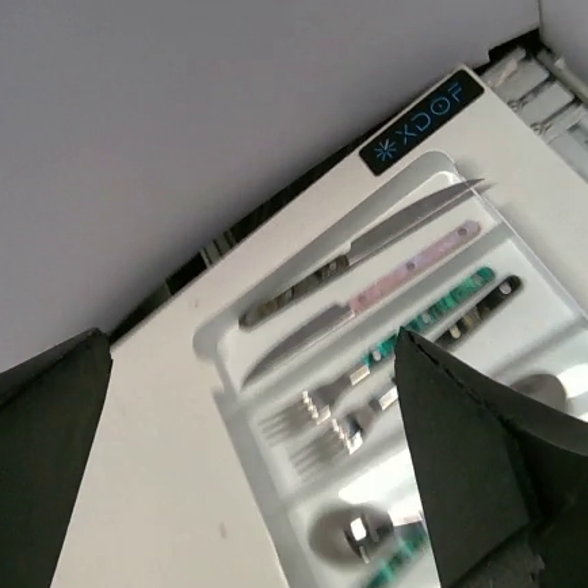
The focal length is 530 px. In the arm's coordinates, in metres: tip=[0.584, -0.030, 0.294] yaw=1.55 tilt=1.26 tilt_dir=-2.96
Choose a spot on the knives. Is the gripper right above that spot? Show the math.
Knives: pixel (382, 243)
Going straight down, the gripper lands at: (466, 412)
Offset right in the picture ~ -0.052 m
Offset up in the picture ~ 0.134 m
Picture right, in the arm's axes = (cos(yaw), sin(yaw)) = (cos(1.55), sin(1.55)) = (0.021, 1.000)
Picture up, in the arm's axes = (-sin(yaw), cos(yaw)) = (-1.000, 0.021)
Move = offset right * picture right + offset up * picture up = -0.052 * (0.021, 1.000) + 0.134 * (-1.000, 0.021) = (-0.135, -0.049) m
Goal = tip + move = (0.584, -0.030) + (-0.135, -0.049) = (0.449, -0.079) m
Distance to move = sqrt((-0.135)**2 + (-0.049)**2) = 0.144 m
Lined up (within 0.02 m)? 0.144 >= 0.02, so no
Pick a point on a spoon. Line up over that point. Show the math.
Spoon: pixel (344, 534)
Going straight down, the gripper lands at: (466, 412)
Offset right in the picture ~ -0.095 m
Offset up in the picture ~ -0.086 m
Picture right, in the arm's axes = (cos(yaw), sin(yaw)) = (cos(1.55), sin(1.55)) = (0.021, 1.000)
Picture up, in the arm's axes = (-sin(yaw), cos(yaw)) = (-1.000, 0.021)
Move = offset right * picture right + offset up * picture up = -0.095 * (0.021, 1.000) + (-0.086) * (-1.000, 0.021) = (0.084, -0.097) m
Goal = tip + move = (0.584, -0.030) + (0.084, -0.097) = (0.668, -0.127) m
Distance to move = sqrt(0.084**2 + (-0.097)**2) = 0.128 m
Lined up to begin with (within 0.02 m)? 0.128 >= 0.02, so no
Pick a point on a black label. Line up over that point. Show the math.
Black label: pixel (426, 121)
Going straight down, the gripper lands at: (466, 412)
Offset right in the picture ~ -0.008 m
Offset up in the picture ~ 0.235 m
Picture right, in the arm's axes = (cos(yaw), sin(yaw)) = (cos(1.55), sin(1.55)) = (0.021, 1.000)
Picture up, in the arm's axes = (-sin(yaw), cos(yaw)) = (-1.000, 0.021)
Move = offset right * picture right + offset up * picture up = -0.008 * (0.021, 1.000) + 0.235 * (-1.000, 0.021) = (-0.235, -0.003) m
Goal = tip + move = (0.584, -0.030) + (-0.235, -0.003) = (0.349, -0.033) m
Distance to move = sqrt((-0.235)**2 + (-0.003)**2) = 0.235 m
Lined up to begin with (within 0.02 m)? 0.235 >= 0.02, so no
